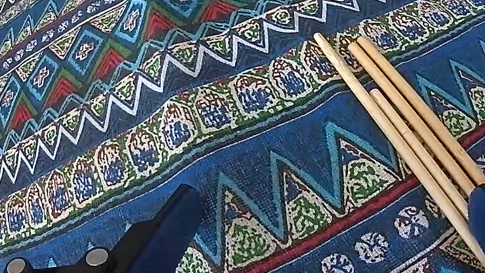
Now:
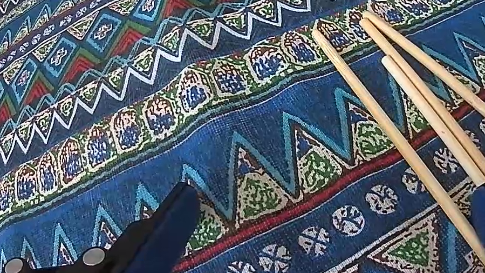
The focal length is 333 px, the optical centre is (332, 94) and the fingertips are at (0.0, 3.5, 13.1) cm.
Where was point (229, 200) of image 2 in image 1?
[217, 245]
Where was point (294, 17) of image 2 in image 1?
[281, 39]
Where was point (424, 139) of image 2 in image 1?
[417, 179]
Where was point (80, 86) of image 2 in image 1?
[63, 113]
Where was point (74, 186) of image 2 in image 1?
[63, 221]
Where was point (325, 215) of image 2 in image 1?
[314, 262]
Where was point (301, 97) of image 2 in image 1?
[291, 138]
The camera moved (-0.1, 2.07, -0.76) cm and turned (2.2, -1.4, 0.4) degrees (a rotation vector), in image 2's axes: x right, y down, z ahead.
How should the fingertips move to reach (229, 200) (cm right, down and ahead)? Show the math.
In image 1: (217, 245)
Lens distortion: too large to triangulate
Estimated depth: about 11.4 cm
Right of the camera: about -3.8 cm
Down from the camera: about 3.9 cm
From the fingertips = (right, down, depth) - fingertips = (-3.8, 3.9, 11.4) - (0.0, 3.5, 13.1) = (-3.8, 0.4, -1.7) cm
Is that point where the fingertips would close? maybe
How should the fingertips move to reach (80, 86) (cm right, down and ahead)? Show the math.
In image 1: (63, 113)
Lens distortion: too large to triangulate
Estimated depth: about 14.6 cm
Right of the camera: about -14.0 cm
Down from the camera: about -0.4 cm
From the fingertips = (right, down, depth) - fingertips = (-14.0, -0.4, 14.6) - (0.0, 3.5, 13.1) = (-14.0, -3.9, 1.5) cm
Is that point where the fingertips would close? no
